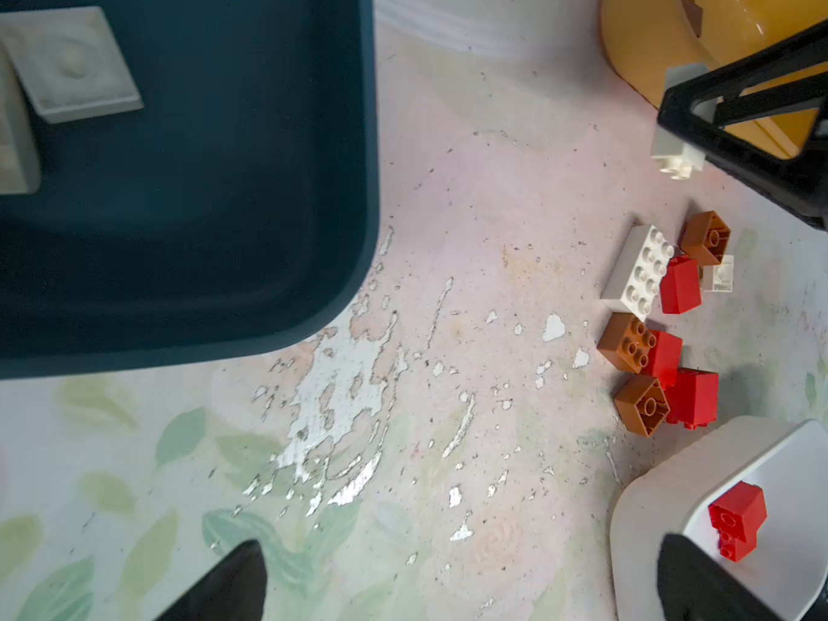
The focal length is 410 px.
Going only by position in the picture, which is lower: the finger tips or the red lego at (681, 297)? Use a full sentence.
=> In the picture, the finger tips appear lower than the red lego at (681, 297).
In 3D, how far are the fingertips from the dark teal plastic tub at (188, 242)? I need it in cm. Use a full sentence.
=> The fingertips are 16.7 cm from the dark teal plastic tub at (188, 242).
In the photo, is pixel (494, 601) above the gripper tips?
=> No.
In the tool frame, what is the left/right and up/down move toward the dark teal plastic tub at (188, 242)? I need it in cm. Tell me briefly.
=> Move 12.0 cm to the left and 3.1 cm up.
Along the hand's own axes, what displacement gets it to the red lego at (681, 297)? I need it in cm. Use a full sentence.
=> Shift 18.1 cm to the right, 5.7 cm down and 24.3 cm forward.
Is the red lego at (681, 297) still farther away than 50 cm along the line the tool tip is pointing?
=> No.
